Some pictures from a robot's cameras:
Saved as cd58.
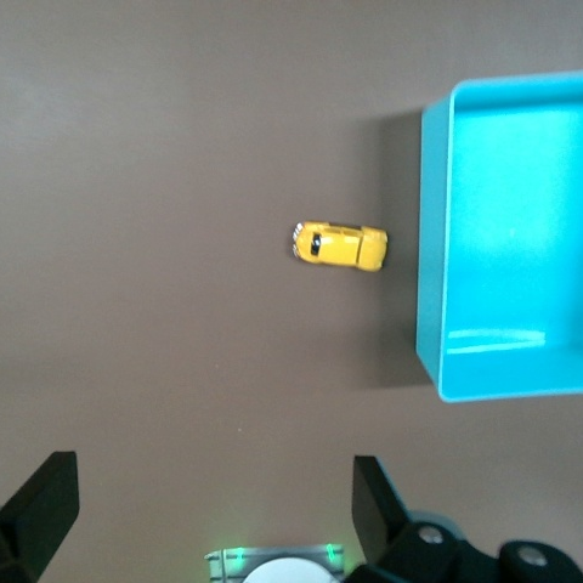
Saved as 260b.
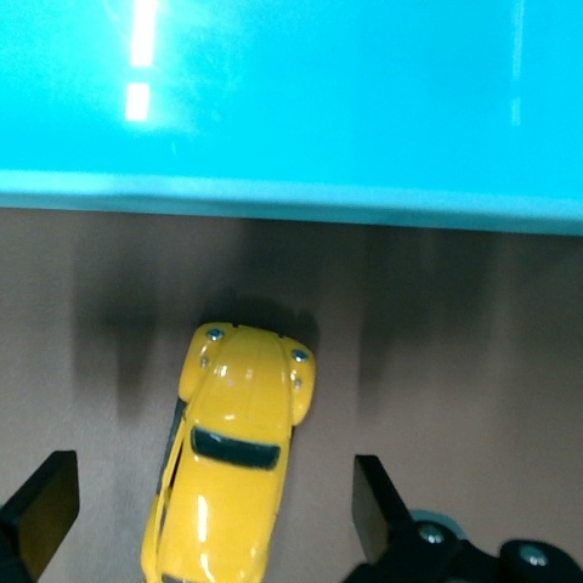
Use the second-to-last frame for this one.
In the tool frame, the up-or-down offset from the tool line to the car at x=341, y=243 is 0.073 m up.
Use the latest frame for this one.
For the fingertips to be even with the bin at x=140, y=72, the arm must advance 0.040 m.
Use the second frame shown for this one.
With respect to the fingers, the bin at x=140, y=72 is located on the left.
